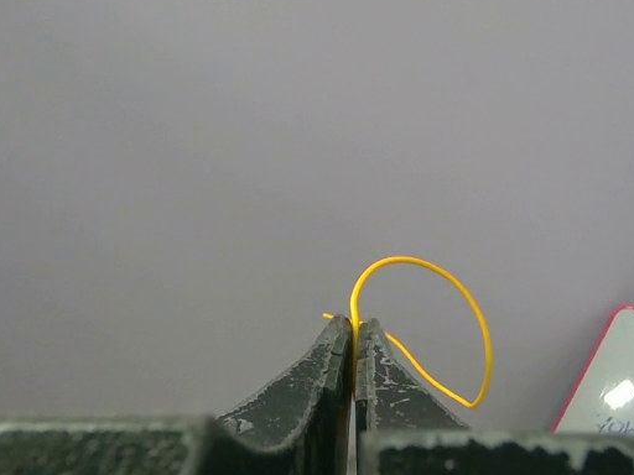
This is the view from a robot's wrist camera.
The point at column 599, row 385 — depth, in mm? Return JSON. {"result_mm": 782}
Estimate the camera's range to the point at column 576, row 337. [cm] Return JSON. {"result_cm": 82.7}
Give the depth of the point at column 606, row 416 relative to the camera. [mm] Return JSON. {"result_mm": 760}
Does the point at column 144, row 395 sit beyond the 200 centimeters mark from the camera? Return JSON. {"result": false}
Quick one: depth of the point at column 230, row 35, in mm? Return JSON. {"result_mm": 591}
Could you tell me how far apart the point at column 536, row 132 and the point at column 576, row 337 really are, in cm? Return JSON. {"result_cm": 36.4}
